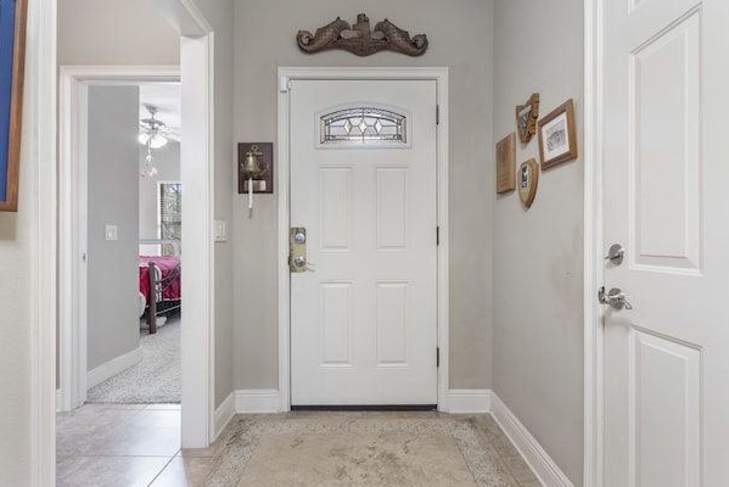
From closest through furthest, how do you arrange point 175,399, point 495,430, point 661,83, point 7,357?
point 7,357 → point 661,83 → point 495,430 → point 175,399

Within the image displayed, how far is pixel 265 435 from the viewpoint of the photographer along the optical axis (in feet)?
7.31

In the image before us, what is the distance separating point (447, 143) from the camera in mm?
2546

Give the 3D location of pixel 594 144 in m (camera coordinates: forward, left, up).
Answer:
(1.40, -0.79, 0.34)

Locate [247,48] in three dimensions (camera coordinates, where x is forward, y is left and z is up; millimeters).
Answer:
(2552, 726, 1214)

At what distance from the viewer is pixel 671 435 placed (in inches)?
41.8

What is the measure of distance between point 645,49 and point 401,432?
6.63ft

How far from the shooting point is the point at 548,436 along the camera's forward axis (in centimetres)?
175

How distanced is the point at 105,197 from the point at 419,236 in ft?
7.63

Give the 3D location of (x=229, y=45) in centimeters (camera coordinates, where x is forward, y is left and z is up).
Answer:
(246, 81, 118)

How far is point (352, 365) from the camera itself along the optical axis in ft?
8.43

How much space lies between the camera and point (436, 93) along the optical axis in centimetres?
257

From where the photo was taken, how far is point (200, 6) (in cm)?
202

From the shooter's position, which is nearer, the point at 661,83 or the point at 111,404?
the point at 661,83

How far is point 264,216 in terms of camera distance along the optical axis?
256 cm

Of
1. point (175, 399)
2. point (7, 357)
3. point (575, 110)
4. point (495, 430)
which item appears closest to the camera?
point (7, 357)

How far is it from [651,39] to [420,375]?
6.73 ft

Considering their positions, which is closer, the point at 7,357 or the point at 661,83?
the point at 7,357

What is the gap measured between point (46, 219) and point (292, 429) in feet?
5.71

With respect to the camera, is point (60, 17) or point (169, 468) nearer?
point (169, 468)

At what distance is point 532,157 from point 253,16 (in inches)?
74.6

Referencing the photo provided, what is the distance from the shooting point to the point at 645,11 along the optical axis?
1.15 m

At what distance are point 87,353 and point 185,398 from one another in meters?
1.19
